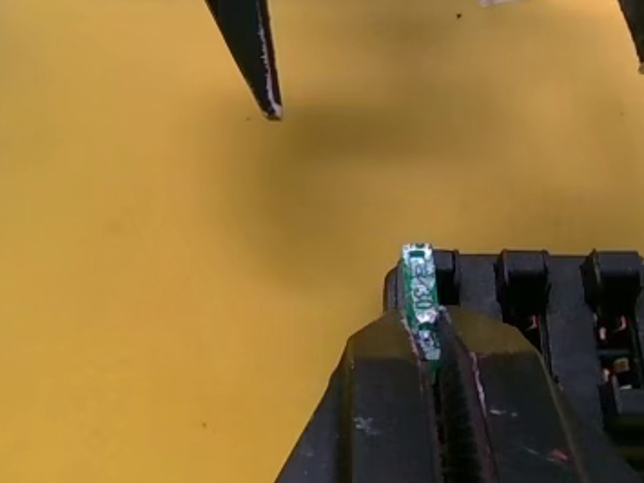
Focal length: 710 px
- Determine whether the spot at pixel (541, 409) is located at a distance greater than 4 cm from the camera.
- Yes.
